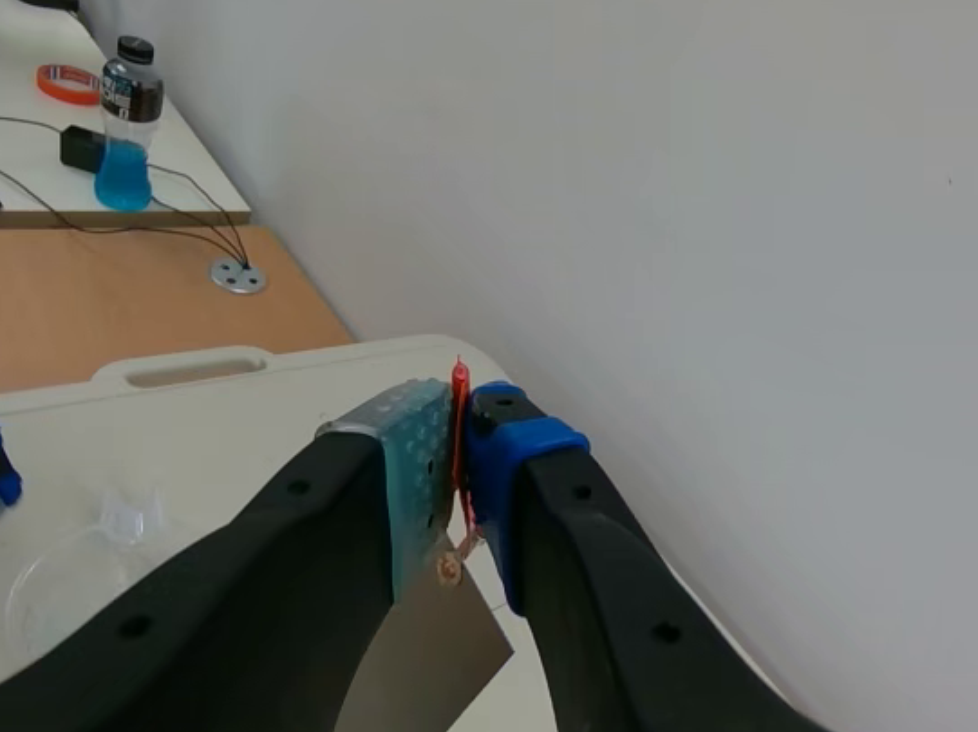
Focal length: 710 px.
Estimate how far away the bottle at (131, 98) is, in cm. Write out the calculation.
True span ~ 22.8 cm
Opposite edges: (124, 210), (136, 37)
Apparent span = sqrt((136 - 124)**2 + (210 - 37)**2) = 173 px
Depth = focal length * true span / apparent span = 710 * 22.8 / 173 = 93.6 cm
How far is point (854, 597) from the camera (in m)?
0.577
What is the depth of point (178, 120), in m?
1.188
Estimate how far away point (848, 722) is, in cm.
60.1
